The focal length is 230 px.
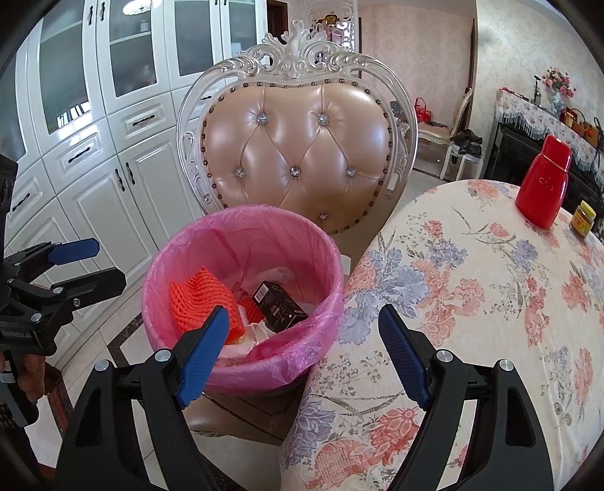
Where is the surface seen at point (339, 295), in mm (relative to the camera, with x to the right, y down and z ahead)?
(34, 44, 217)

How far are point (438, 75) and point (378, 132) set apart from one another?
3.625 m

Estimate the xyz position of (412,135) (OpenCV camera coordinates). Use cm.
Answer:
(23.5, -24.8, 42.1)

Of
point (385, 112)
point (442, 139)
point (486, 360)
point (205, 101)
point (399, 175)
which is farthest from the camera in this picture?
point (442, 139)

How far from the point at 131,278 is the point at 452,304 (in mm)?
1506

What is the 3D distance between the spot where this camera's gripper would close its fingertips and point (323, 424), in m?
0.124

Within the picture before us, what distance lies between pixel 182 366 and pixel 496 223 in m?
0.550

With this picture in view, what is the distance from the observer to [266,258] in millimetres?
385

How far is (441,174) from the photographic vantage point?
2132 mm

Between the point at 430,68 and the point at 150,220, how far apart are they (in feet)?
13.277

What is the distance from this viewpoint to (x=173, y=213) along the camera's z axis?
1.245 metres

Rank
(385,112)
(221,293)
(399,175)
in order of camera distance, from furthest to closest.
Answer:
(399,175)
(385,112)
(221,293)

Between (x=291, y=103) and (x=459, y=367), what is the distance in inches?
19.23

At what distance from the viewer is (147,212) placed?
3.542 feet

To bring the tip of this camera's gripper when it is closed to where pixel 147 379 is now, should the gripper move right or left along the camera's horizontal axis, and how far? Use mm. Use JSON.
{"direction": "left", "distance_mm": 53}

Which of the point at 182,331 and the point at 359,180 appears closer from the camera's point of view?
the point at 182,331

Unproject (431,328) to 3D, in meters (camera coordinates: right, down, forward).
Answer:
(0.145, 0.090, 0.226)

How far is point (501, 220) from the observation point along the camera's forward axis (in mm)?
373

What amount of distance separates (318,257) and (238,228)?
132mm

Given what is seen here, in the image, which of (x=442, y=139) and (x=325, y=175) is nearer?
(x=325, y=175)

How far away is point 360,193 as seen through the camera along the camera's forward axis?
51.0cm

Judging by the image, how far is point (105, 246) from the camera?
2.963 ft

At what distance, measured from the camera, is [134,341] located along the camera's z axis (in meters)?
0.943

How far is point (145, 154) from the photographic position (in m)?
0.932

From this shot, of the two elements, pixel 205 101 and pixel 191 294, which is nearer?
pixel 191 294

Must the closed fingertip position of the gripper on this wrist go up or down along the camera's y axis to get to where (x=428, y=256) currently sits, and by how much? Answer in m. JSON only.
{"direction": "up", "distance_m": 0.027}

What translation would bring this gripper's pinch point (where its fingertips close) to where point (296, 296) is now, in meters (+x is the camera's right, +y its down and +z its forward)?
(-0.013, 0.041, 0.256)
